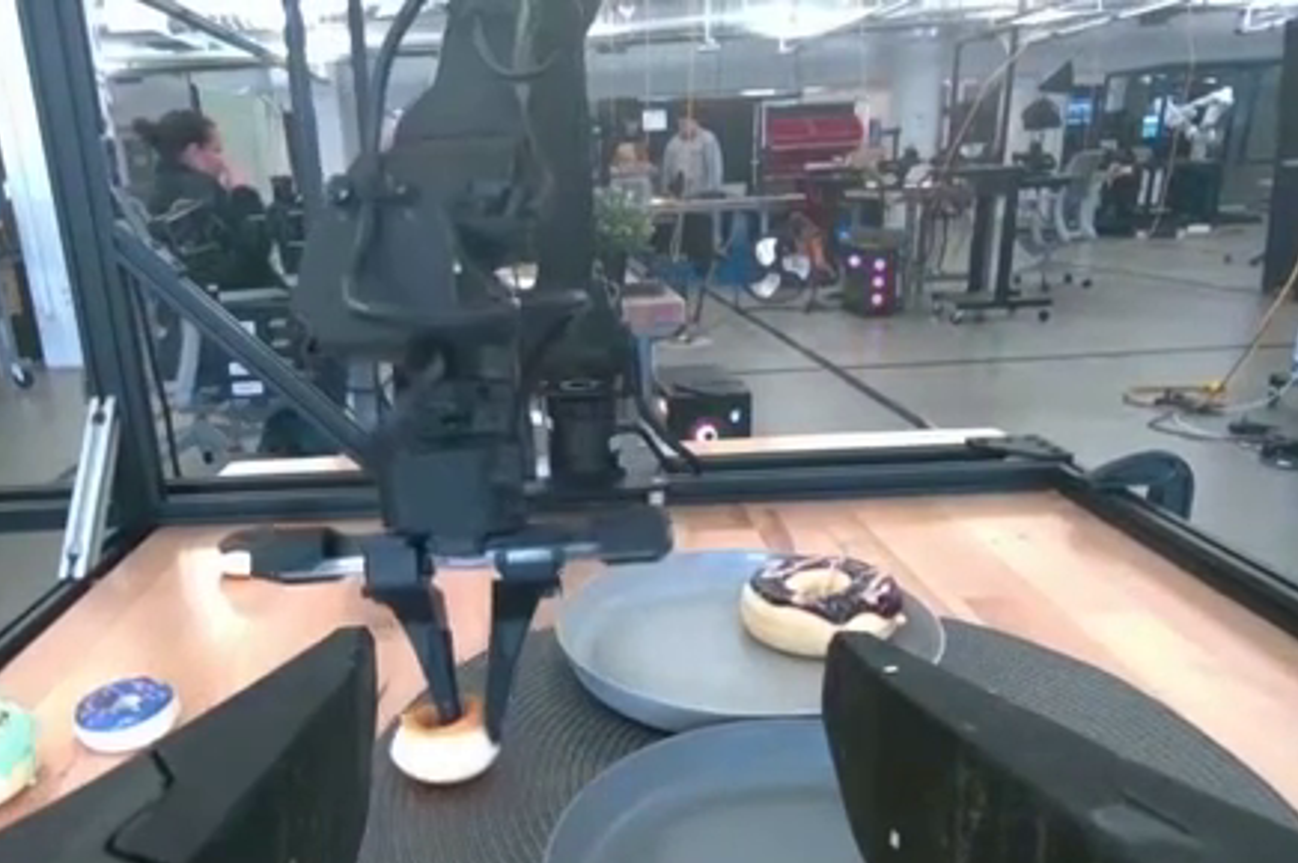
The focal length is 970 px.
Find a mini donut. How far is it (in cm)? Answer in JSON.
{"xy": [820, 596], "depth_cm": 50.6}
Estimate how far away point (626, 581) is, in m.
0.577
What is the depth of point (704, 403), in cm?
239.5
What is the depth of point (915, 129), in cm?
398.9
